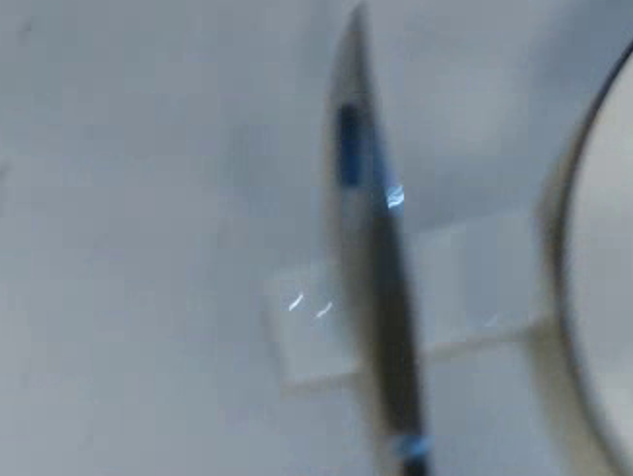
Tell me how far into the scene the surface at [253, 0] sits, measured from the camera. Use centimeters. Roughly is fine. about 34 cm
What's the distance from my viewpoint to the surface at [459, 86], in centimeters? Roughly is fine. about 32 cm
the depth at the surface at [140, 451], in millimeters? about 318 mm
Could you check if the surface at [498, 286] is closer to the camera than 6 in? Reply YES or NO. NO
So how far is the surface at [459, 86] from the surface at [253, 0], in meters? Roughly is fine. about 0.06 m
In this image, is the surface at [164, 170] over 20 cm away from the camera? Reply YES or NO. YES
